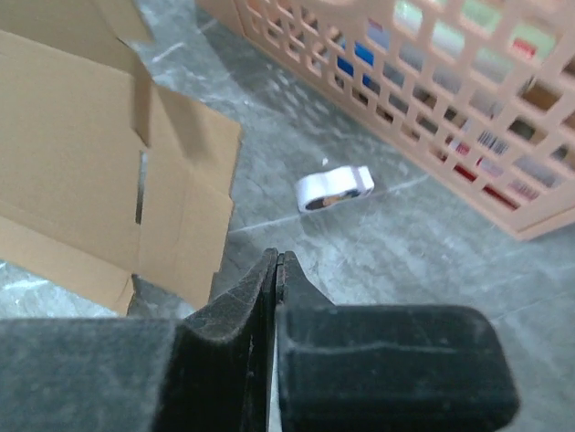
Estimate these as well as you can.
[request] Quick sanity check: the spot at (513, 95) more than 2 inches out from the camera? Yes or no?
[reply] yes
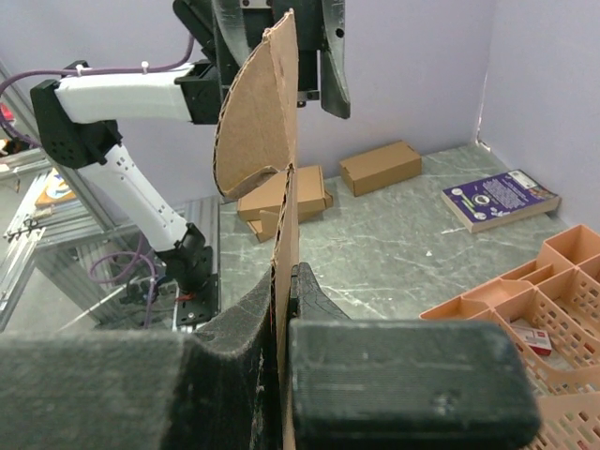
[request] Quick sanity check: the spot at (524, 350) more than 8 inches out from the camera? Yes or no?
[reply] yes
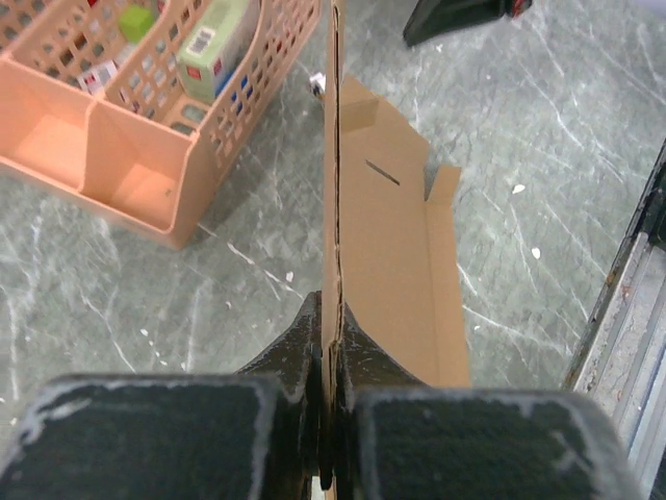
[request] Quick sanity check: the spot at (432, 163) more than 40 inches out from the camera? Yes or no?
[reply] no
